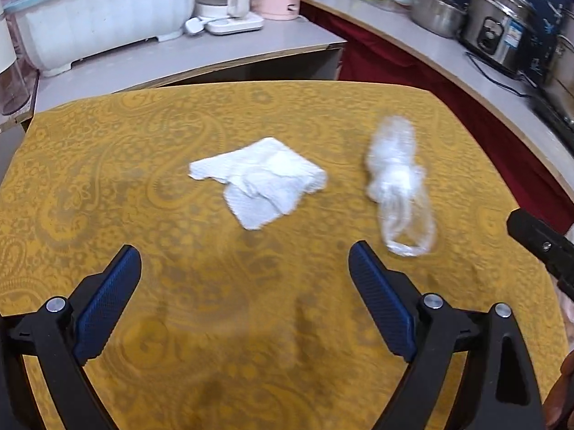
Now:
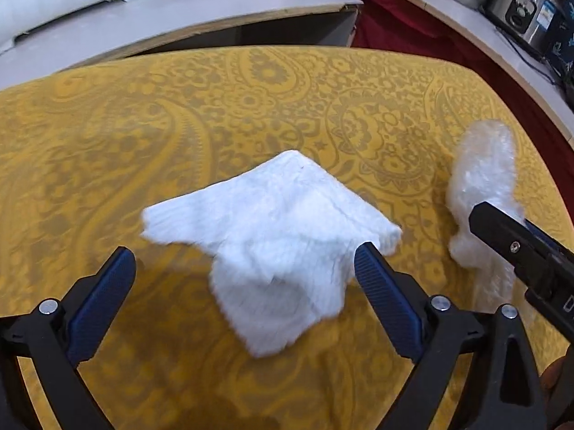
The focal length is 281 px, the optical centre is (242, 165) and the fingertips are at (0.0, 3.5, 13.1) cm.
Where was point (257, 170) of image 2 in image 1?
[249, 146]
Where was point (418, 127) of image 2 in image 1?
[358, 129]
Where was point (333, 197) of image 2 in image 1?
[289, 157]
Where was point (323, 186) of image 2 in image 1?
[284, 151]
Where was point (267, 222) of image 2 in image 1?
[254, 165]
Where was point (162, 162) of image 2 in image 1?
[199, 143]
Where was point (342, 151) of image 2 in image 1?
[301, 140]
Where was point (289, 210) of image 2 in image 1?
[265, 160]
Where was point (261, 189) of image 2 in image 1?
[250, 153]
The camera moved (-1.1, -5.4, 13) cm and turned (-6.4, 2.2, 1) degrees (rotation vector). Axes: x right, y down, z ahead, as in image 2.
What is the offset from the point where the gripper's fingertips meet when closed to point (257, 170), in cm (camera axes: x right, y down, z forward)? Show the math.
Same point in image 1: (249, 146)
Lens distortion: small
With the camera's turn undone = (249, 146) rotated by (6.4, -2.2, -1) degrees = (238, 114)
Shift in y = 114 - 170 = -56 px
Pixels from centre = 114 - 165 = -51 px
Depth = (focal length * move down - pixels from centre * move ahead) / shift = (281 * (-5.4) - (-51) * 13) / (-56) = (-1517.4 - (-663)) / (-56) = -854.4 / (-56) = 15.3 cm
Right of the camera = (x - centre x) * depth / focal length = (257 - 242) * 15.3 / 281 = 0.8 cm
Down from the camera = (y - centre y) * depth / focal length = (170 - 165) * 15.3 / 281 = 0.3 cm
From the fingertips = (right, down, depth) - fingertips = (0.8, 0.3, 15.3) - (0.0, 3.5, 13.1) = (0.8, -3.2, 2.2) cm
Between the fingers? no
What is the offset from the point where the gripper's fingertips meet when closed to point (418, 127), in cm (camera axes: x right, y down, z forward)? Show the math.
Same point in image 1: (358, 129)
Lens distortion: too large to triangulate
Depth by eye ~ 19.1 cm
Right of the camera ~ 14.0 cm
Down from the camera ~ -3.0 cm
From the fingertips = (right, down, depth) - fingertips = (14.0, -3.0, 19.1) - (0.0, 3.5, 13.1) = (14.0, -6.5, 6.0) cm
Between the fingers? no
